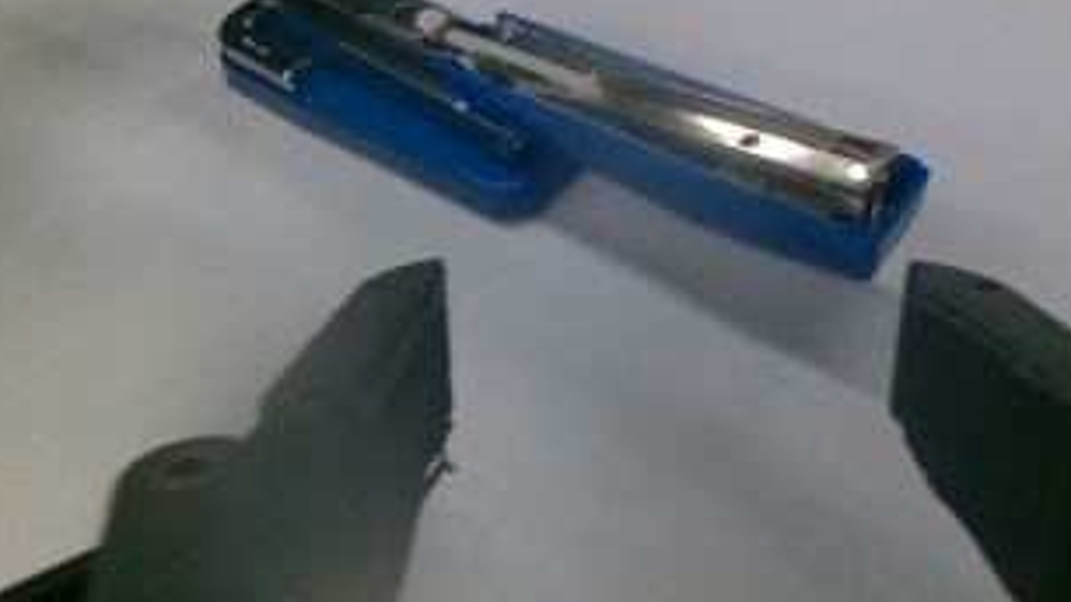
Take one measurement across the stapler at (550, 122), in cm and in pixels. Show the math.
Physical size: about 4.5 cm
Opposite edges: (515, 217), (581, 40)
Apparent size = sqrt((581 - 515)^2 + (217 - 40)^2) = 189 px
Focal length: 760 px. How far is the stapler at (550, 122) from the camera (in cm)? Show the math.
Depth = focal length * physical size / apparent size = 760 * 4.5 / 189 = 18.1 cm
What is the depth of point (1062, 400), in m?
0.068
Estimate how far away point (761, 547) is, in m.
0.135
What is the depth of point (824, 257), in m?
0.140
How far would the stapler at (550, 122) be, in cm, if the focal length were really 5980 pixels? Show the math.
Depth = focal length * physical size / apparent size = 5980 * 4.5 / 189 = 142.4 cm
